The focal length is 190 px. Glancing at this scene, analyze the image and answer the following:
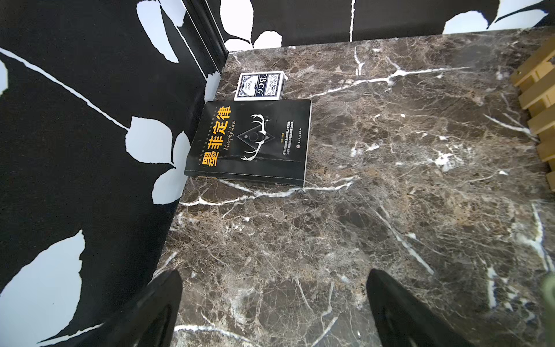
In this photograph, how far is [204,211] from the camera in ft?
1.042

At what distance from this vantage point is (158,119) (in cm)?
33.2

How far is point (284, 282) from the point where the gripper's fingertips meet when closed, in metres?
0.183

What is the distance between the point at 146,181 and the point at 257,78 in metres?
0.263

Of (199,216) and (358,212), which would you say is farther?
(199,216)

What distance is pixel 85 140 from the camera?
23.5cm

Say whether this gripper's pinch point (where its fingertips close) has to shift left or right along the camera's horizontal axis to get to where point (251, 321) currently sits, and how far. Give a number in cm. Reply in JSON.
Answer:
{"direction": "left", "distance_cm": 2.7}

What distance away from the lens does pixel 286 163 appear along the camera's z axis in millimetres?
301

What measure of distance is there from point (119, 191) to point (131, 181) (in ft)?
0.069

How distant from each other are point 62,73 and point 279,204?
0.294 m

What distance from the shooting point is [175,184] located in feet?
1.220

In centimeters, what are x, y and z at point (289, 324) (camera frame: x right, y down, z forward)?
(2.1, 17.8, 23.5)

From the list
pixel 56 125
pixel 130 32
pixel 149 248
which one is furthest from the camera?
pixel 149 248

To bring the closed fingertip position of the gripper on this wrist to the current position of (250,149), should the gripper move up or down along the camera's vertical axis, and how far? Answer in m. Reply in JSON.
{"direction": "up", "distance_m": 0.080}

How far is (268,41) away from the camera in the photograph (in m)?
0.434

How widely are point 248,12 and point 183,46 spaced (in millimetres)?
143

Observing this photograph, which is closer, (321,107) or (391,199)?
(391,199)

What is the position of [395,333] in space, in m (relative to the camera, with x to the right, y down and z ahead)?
(0.051, 0.064, 0.080)

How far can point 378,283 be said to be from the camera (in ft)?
0.291

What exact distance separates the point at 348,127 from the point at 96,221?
1.255ft

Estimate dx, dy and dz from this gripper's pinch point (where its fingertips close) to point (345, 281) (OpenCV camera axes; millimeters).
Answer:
(90, 81, 145)

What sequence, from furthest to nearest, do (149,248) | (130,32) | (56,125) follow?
(149,248) → (130,32) → (56,125)

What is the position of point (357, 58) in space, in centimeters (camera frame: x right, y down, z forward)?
(16.3, -19.9, 37.5)

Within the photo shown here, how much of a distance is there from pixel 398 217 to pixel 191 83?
42.8cm

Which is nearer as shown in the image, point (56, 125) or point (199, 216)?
point (56, 125)

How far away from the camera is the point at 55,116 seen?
0.680ft

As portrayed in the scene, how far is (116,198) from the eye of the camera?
10.70 inches
